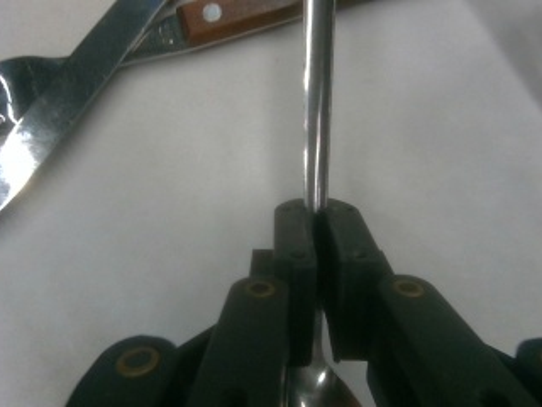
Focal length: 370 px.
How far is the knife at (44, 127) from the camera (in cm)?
11.5
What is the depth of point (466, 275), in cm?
12.1
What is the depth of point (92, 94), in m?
0.113
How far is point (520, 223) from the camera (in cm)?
12.2
